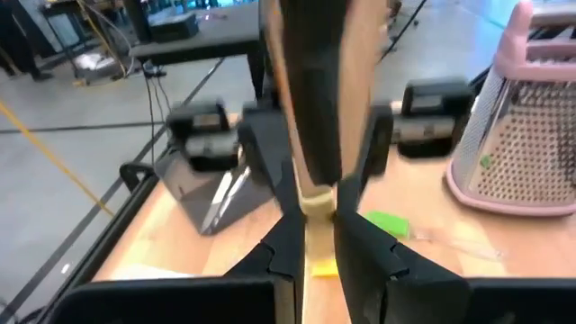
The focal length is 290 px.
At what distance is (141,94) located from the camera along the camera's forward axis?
3441 mm

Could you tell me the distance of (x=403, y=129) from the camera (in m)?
0.183

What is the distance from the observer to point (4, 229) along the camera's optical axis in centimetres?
182.3

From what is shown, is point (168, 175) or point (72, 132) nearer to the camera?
point (168, 175)

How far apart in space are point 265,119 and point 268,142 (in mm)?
14

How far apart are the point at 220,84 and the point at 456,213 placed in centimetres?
313.9

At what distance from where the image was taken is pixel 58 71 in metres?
4.344

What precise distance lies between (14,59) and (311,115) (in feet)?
18.354

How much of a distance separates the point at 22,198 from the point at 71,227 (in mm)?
667

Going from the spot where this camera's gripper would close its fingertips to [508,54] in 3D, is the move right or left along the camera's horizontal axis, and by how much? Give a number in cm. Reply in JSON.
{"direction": "right", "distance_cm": 23.1}

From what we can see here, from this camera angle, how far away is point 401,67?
3024 millimetres

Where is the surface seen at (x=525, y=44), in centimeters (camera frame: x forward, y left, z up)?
(30.9, -25.2, 12.9)

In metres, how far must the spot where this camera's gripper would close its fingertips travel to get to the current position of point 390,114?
0.090

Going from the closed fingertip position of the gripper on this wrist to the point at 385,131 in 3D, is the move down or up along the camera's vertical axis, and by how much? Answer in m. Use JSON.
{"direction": "up", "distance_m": 0.039}

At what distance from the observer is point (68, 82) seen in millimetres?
4064

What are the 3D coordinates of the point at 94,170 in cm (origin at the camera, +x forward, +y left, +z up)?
(223.5, 152.0, -4.4)

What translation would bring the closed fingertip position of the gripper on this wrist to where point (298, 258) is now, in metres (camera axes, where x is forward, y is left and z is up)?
(-0.042, 0.008, -0.003)

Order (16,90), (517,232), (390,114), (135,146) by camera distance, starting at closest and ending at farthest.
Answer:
(390,114)
(517,232)
(135,146)
(16,90)

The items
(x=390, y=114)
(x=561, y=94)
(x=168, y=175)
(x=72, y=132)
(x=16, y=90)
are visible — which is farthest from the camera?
(x=16, y=90)

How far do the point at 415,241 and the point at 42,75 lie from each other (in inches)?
222.27

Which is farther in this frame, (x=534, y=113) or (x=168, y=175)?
(x=168, y=175)

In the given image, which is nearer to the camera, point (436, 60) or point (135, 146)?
point (135, 146)

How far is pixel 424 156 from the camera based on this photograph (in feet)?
0.655

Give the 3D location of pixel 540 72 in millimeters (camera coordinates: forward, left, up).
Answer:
(305, -264, 98)

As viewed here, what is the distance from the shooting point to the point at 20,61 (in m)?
3.968

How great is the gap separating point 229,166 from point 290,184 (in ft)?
0.256

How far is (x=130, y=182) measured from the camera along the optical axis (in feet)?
1.911
